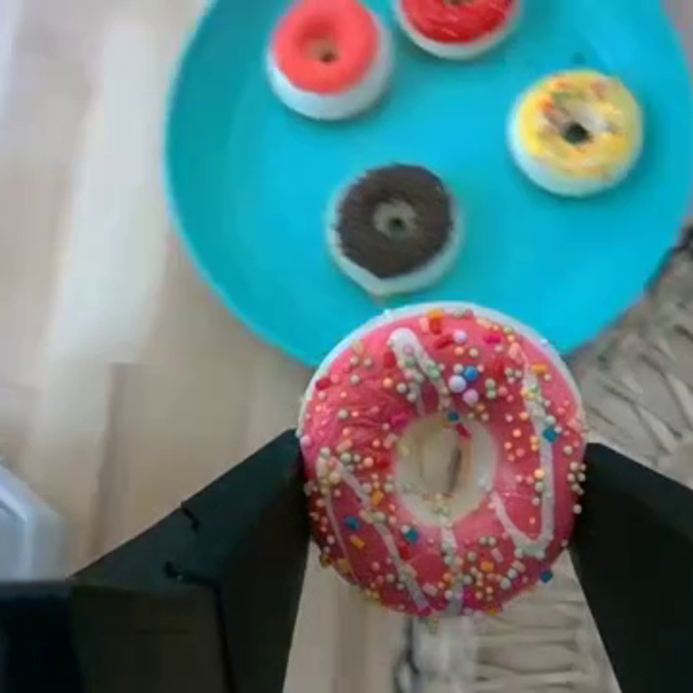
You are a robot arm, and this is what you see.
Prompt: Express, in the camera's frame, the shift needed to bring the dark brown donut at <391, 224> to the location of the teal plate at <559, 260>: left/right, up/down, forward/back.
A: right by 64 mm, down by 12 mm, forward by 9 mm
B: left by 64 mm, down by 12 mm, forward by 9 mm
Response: A

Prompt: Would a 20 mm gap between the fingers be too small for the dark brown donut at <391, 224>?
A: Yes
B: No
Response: A

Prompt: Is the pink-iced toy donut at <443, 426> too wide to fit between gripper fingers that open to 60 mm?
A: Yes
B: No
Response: B

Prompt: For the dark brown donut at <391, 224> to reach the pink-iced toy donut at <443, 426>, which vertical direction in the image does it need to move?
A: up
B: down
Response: B

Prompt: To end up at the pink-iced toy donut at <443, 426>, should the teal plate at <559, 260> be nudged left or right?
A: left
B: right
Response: A

